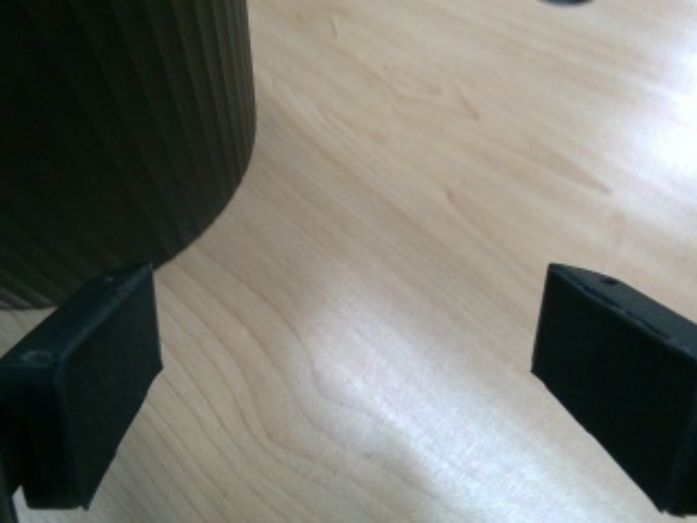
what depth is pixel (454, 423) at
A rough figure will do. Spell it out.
Eighteen centimetres
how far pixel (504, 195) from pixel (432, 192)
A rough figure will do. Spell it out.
Three centimetres
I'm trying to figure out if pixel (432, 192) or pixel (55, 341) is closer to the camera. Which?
Pixel (55, 341)
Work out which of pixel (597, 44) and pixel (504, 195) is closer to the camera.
Pixel (504, 195)
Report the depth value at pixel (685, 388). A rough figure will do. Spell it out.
Seven centimetres
